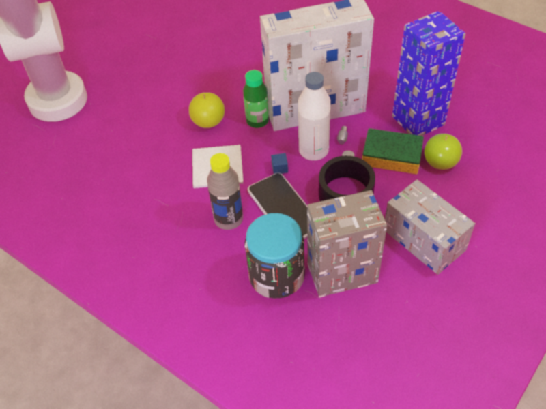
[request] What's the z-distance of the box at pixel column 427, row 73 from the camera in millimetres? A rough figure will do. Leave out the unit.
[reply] 1133
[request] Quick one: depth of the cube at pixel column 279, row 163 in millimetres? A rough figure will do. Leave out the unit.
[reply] 1205
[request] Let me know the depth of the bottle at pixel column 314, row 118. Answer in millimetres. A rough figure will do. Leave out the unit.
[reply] 1155
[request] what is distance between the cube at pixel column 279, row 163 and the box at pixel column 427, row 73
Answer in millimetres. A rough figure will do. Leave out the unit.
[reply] 291
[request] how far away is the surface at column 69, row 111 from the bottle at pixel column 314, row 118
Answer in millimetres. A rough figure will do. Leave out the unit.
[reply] 486
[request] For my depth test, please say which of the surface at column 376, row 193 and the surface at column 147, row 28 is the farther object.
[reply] surface at column 147, row 28
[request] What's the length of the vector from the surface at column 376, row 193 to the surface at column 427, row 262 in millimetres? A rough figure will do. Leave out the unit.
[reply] 163
